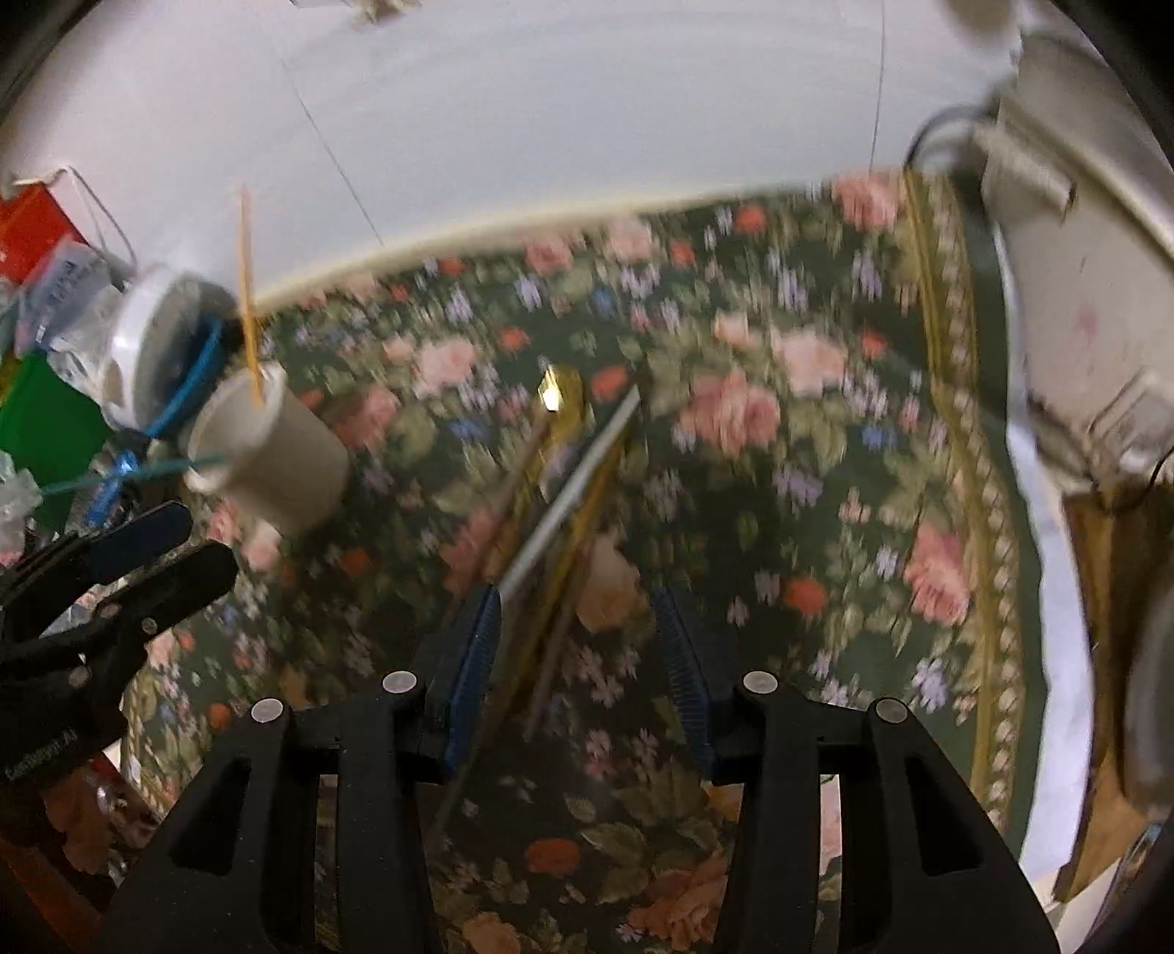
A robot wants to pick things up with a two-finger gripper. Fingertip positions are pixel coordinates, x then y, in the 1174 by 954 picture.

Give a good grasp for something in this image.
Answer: [[523, 403], [606, 399]]

